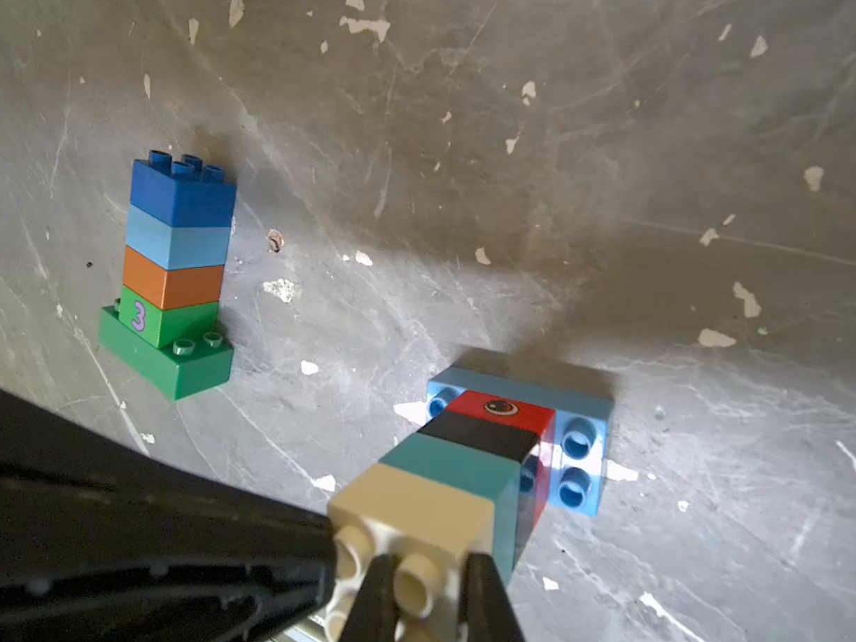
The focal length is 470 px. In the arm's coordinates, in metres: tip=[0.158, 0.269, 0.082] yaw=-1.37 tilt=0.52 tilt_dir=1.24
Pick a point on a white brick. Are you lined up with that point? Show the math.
White brick: pixel (412, 520)
Spot straight below the gripper: (425, 580)
Error right in the image: about 0.000 m
Error up in the image: about 0.015 m
Image right, in the arm's axes = (cos(yaw), sin(yaw)) = (cos(-1.37), sin(-1.37)) = (0.199, -0.980)
Image up, in the arm's axes = (-sin(yaw), cos(yaw)) = (0.980, 0.199)
Move = error right * image right + error up * image up = 0.000 * (0.199, -0.980) + 0.015 * (0.980, 0.199) = (0.015, 0.003) m
Target = tip + move = (0.158, 0.269) + (0.015, 0.003) = (0.173, 0.272) m
Length of the move = sqrt(0.015^2 + 0.003^2) = 0.015 m
Lined up (within 0.02 m)? 0.015 < 0.02, so yes
